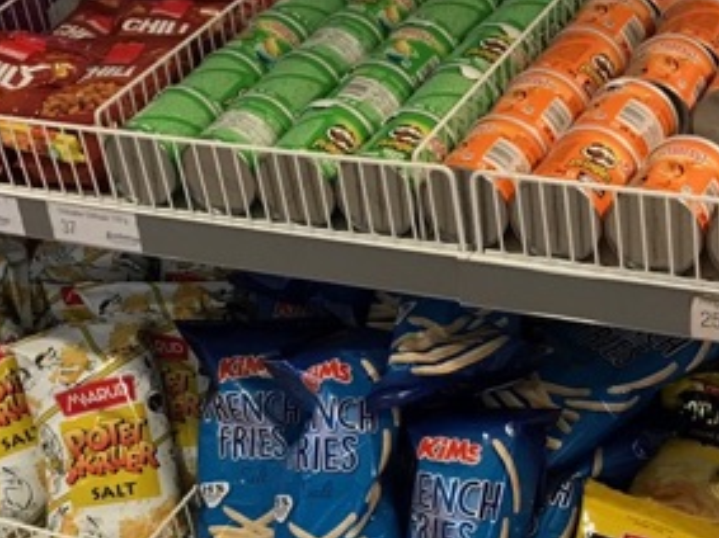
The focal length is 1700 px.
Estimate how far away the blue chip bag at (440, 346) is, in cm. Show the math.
Opposite edges: (386, 353), (521, 353)
True size ≈ 15.2 cm
Size in the image = 521 − 386 = 135 px
Distance = focal length × true size / size in the image = 1700 × 15.2 / 135 = 191.4 cm
